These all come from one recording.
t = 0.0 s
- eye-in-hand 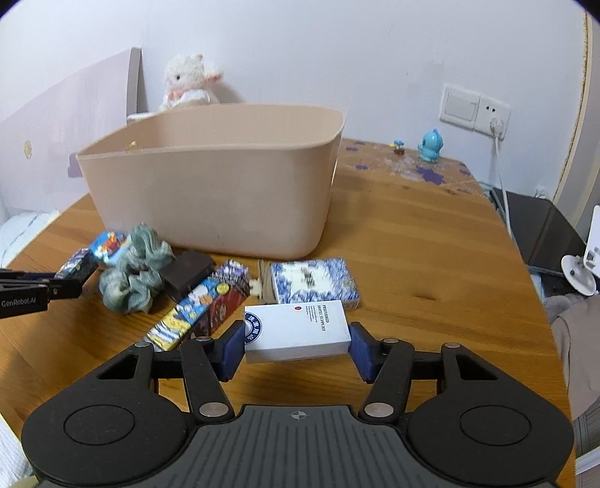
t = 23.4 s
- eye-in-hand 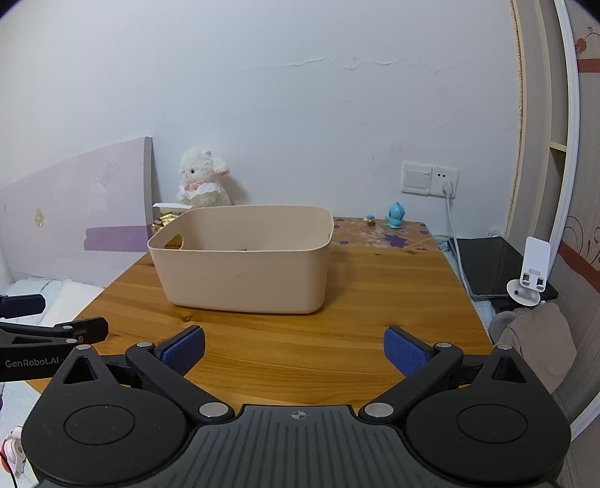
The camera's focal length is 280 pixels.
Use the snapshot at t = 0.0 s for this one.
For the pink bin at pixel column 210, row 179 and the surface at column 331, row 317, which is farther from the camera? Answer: the pink bin at pixel column 210, row 179
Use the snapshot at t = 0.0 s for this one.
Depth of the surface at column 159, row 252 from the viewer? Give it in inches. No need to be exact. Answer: 9 in
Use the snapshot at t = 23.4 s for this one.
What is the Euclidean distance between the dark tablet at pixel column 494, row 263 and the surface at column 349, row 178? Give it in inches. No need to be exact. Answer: 19 in
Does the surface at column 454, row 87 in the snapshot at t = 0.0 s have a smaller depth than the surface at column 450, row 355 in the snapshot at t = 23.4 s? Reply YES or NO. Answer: NO
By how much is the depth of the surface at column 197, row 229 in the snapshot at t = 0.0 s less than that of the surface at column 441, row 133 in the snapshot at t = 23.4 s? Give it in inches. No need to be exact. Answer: 16 in
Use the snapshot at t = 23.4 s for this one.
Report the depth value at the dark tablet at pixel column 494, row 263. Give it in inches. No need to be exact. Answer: 24 in
